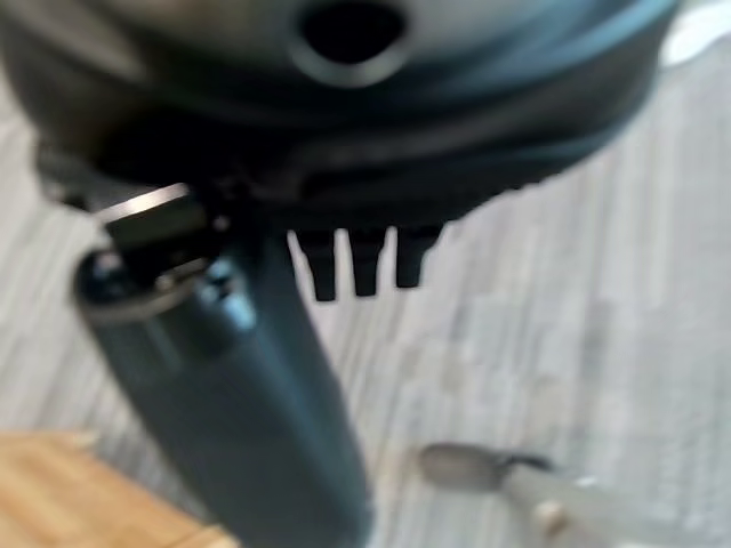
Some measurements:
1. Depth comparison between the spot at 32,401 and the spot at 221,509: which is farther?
The spot at 32,401.
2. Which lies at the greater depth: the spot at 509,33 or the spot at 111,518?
The spot at 111,518.
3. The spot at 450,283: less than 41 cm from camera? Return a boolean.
False
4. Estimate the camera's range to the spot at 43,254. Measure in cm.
90.1 cm.
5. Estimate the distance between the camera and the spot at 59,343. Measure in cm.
79.1 cm.
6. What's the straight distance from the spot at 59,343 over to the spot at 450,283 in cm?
88.1 cm.
